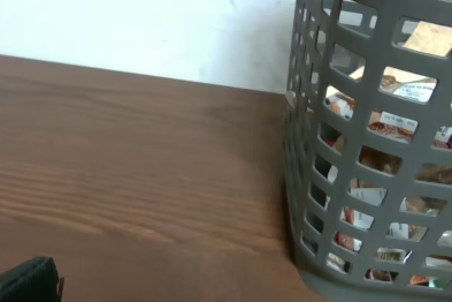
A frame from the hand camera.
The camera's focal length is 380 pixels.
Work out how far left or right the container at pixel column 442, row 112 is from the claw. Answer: About 9.9 centimeters to the right.
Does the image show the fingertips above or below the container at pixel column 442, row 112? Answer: In the image, the fingertips are below the container at pixel column 442, row 112.
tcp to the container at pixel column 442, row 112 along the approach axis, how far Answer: Looks like 9.5 centimeters.
